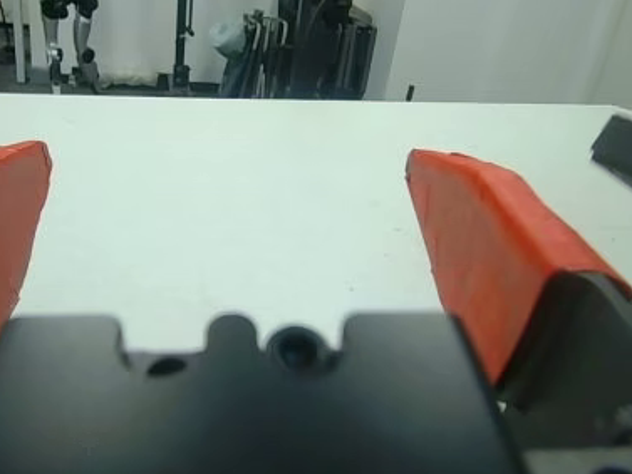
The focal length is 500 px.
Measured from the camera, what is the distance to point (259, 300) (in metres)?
0.269

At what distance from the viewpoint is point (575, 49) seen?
85.89 inches

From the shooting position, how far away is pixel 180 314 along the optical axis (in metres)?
0.243

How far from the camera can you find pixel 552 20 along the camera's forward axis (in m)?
2.099

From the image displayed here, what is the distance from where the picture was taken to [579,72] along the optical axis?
2236 millimetres

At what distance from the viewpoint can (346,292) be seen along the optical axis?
0.295 meters

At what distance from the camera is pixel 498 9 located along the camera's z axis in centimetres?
201.8
